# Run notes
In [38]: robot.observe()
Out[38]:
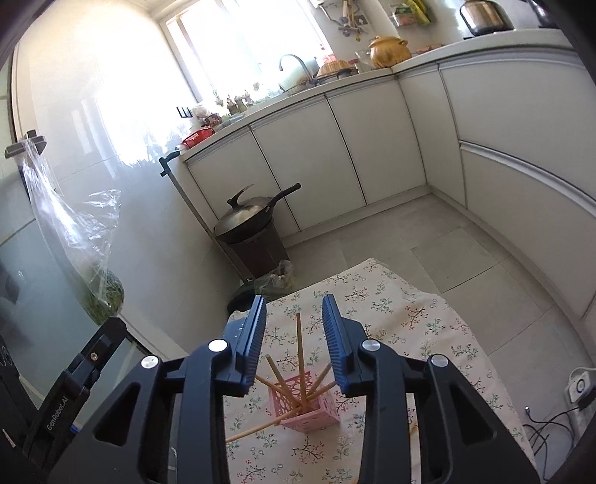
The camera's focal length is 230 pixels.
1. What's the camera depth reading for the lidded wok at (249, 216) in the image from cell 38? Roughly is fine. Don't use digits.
Thirty-seven inches.
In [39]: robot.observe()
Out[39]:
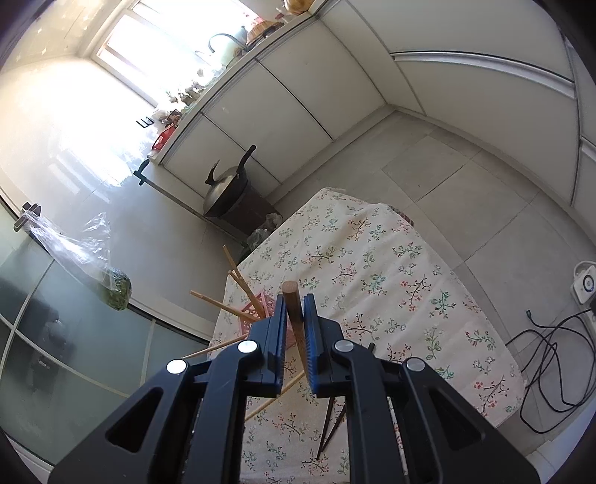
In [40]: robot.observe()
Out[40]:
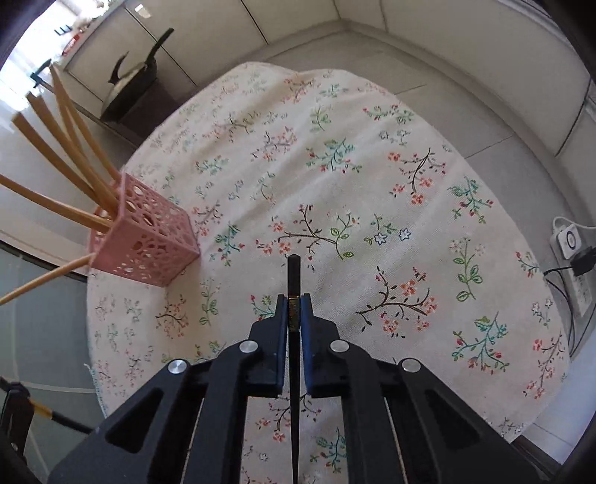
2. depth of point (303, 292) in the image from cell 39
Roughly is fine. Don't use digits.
Nineteen inches.
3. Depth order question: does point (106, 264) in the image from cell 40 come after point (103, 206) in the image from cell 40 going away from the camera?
Yes.
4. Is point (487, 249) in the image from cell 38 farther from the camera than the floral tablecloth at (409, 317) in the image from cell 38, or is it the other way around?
Point (487, 249) in the image from cell 38.
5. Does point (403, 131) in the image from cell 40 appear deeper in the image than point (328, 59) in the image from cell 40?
No.
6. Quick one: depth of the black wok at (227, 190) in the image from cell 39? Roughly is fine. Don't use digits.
Forty inches.
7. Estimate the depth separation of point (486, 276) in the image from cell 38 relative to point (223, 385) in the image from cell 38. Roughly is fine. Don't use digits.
Twenty-two inches.
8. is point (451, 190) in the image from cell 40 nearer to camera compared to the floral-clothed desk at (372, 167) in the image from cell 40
Yes.
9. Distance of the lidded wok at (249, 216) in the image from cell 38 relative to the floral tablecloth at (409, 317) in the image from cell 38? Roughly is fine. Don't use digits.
Twenty-nine inches.
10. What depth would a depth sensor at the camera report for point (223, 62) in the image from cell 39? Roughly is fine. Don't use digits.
Forty-three inches.
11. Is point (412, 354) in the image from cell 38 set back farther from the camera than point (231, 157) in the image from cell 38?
No.
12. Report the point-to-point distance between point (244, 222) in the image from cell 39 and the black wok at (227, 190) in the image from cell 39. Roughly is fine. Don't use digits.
Nine inches.
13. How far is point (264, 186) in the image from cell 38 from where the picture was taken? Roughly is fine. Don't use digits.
Forty-six inches.
